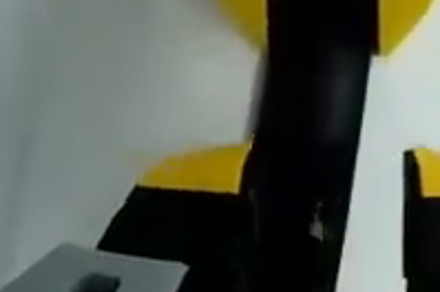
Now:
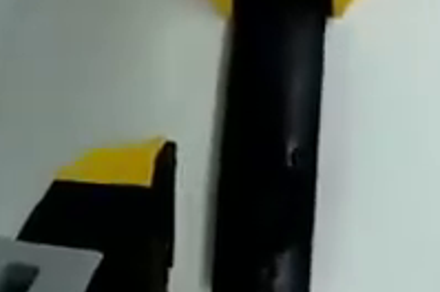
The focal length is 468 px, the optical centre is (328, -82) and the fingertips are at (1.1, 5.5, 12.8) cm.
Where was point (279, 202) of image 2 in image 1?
[304, 251]
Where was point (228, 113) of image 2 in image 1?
[256, 153]
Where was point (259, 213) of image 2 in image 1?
[282, 262]
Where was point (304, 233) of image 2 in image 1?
[326, 285]
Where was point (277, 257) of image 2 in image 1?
out of view
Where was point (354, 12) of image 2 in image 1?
[403, 51]
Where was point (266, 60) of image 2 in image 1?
[301, 98]
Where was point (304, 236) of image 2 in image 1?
[327, 288]
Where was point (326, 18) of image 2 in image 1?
[370, 56]
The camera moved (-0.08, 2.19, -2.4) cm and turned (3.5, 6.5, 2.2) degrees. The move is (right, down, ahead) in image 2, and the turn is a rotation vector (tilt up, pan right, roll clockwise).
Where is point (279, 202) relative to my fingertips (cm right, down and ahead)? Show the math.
Match in image 1: (304, 251)
Lens distortion: too large to triangulate
Estimated depth ≈ 15.4 cm
Right of the camera ≈ -1.9 cm
Down from the camera ≈ 10.8 cm
From the fingertips = (right, down, depth) - fingertips = (-1.9, 10.8, 15.4) - (1.1, 5.5, 12.8) = (-3.0, 5.3, 2.6) cm
Would closing now pinch that exact spot? no
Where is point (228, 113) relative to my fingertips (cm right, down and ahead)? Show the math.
Match in image 1: (256, 153)
Lens distortion: too large to triangulate
Estimated depth ≈ 17.3 cm
Right of the camera ≈ -4.0 cm
Down from the camera ≈ 7.8 cm
From the fingertips = (right, down, depth) - fingertips = (-4.0, 7.8, 17.3) - (1.1, 5.5, 12.8) = (-5.1, 2.3, 4.5) cm
Would closing now pinch that exact spot? no
